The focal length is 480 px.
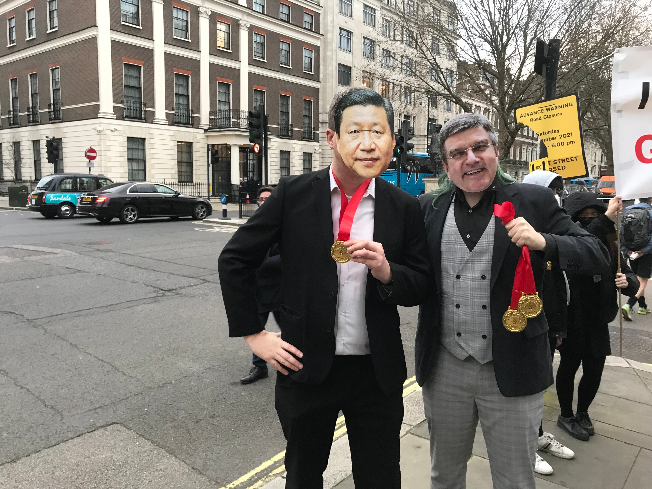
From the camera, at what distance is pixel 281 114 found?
116 feet

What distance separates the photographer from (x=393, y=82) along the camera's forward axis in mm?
23094

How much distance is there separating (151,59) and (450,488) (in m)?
29.9

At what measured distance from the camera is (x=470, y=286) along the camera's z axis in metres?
2.02

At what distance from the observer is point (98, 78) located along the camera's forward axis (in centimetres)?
2538

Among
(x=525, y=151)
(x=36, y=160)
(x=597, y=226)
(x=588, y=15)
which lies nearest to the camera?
(x=597, y=226)

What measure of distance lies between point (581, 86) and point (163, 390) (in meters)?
20.7

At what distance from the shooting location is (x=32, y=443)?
319cm

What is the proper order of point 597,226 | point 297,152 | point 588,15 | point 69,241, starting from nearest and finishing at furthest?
point 597,226, point 69,241, point 588,15, point 297,152

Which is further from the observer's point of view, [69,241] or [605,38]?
[605,38]

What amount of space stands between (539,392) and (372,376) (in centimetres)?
74

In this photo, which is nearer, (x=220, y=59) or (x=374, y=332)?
(x=374, y=332)

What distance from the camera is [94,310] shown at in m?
6.35

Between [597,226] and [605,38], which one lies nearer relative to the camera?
[597,226]

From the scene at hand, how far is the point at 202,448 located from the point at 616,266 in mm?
3178

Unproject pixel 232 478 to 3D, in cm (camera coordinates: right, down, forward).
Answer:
(-56, 140, 286)

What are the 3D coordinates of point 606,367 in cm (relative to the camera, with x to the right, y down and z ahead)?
(271, 119, 459)

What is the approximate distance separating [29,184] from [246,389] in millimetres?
31825

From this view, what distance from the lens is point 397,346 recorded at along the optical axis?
190 centimetres

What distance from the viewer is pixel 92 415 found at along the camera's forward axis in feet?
11.8

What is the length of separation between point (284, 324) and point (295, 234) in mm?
360

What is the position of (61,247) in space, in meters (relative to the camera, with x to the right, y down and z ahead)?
(-6.29, 0.06, 11.34)

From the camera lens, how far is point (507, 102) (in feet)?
66.3
